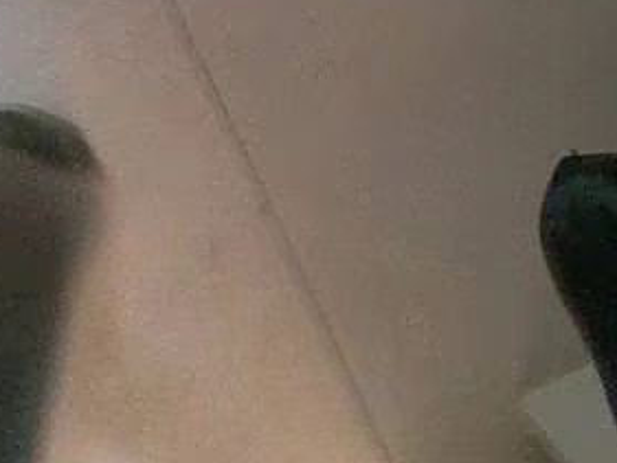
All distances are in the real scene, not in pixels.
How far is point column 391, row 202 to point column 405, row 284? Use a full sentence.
Taking depth into account, point column 391, row 202 and point column 405, row 284 are 6.1 centimetres apart.

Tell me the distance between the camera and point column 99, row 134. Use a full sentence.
The depth of point column 99, row 134 is 60.9 centimetres.

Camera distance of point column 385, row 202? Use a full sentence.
Along the camera's viewing axis, point column 385, row 202 is 64.9 centimetres out.

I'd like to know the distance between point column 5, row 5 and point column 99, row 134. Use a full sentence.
The direct distance between point column 5, row 5 and point column 99, row 134 works out to 11.1 centimetres.

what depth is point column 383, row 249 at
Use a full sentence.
From the lens, point column 383, row 249 is about 65.7 centimetres away.

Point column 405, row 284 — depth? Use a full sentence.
The depth of point column 405, row 284 is 66.6 centimetres.

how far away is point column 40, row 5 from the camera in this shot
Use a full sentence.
The camera sees point column 40, row 5 at a depth of 58.4 centimetres.

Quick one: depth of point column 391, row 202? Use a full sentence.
The depth of point column 391, row 202 is 64.9 centimetres.

